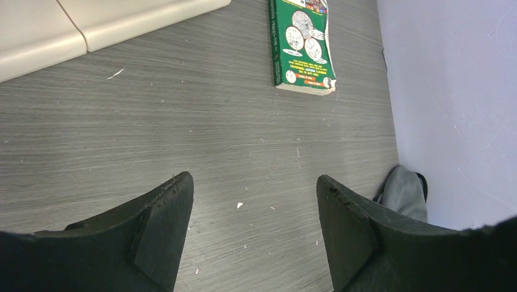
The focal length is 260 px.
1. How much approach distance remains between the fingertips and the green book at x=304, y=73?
Roughly 33 centimeters.
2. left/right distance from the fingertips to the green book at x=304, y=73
It comes to 9 centimeters right.
